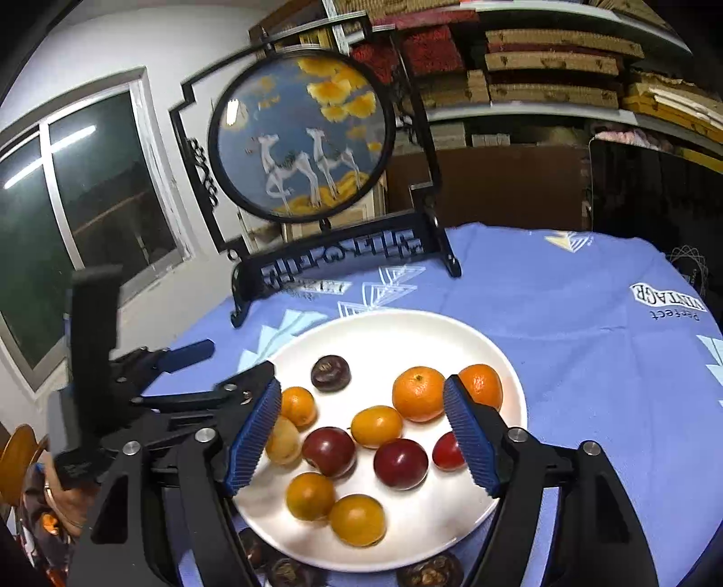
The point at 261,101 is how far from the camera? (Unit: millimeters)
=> Roughly 328 mm.
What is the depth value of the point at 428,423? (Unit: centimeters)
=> Roughly 21 cm.
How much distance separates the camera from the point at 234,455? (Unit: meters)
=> Roughly 0.07 m.
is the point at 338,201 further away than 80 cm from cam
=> Nope.
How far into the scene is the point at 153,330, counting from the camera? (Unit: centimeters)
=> Roughly 103 cm.
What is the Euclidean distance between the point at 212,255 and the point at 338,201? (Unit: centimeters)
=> Roughly 112 cm.
